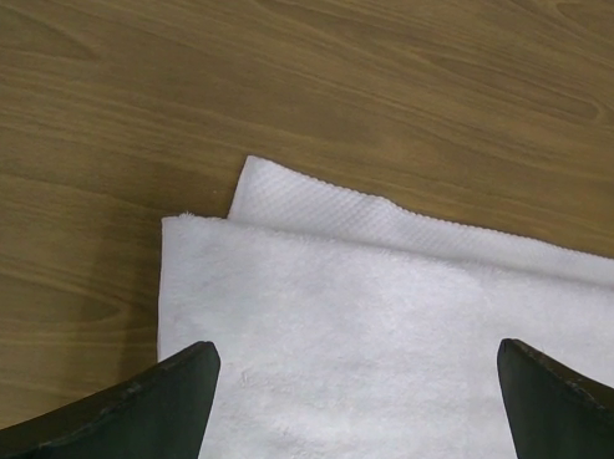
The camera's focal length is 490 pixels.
Suppose you drive the end effector forward by 300 millimetres. Would you still come up short of the white towel seen at column 280, row 198?
Answer:
no
Find the left/right offset of the white towel seen at column 280, row 198 relative to the tips of the gripper. Measure in mm. Spell it out.
Answer:
forty-six millimetres left
